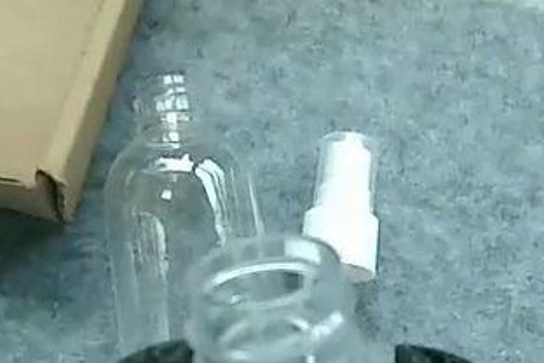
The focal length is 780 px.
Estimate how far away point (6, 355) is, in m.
0.21
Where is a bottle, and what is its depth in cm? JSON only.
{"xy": [178, 192], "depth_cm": 22.9}
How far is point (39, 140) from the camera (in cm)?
22.7
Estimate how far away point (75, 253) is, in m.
0.22
